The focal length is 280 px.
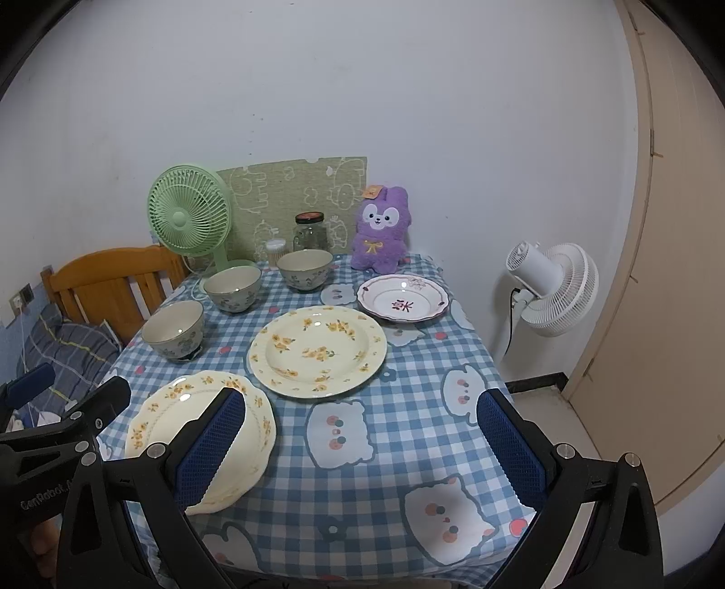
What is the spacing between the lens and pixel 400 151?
24.68 inches

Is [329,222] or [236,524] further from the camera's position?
[329,222]

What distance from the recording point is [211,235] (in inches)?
20.29

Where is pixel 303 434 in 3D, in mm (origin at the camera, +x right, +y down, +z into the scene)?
(-69, 150, 311)

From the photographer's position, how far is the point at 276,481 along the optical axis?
0.26 m

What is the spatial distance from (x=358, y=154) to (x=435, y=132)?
211 millimetres

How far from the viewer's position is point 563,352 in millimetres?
1080

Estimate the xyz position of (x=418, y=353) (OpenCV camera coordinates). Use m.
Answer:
(0.092, 0.066, 0.429)

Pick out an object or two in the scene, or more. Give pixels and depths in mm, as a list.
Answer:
- white floor fan [550,290]: 629 mm
- round cream plate [317,350]: 436 mm
- scalloped cream plate [163,422]: 290 mm

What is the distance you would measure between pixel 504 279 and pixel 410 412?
0.70 metres

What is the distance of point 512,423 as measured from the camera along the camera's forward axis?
0.08 meters

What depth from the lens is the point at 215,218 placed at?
19.32 inches

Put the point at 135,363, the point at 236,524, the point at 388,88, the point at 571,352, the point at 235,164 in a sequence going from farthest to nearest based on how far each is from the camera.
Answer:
the point at 571,352
the point at 235,164
the point at 388,88
the point at 135,363
the point at 236,524

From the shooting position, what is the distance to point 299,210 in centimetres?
70.2

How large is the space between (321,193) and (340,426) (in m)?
0.58

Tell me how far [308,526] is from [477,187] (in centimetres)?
82.2

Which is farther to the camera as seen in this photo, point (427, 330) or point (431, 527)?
point (427, 330)

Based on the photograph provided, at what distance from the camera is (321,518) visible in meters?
0.22
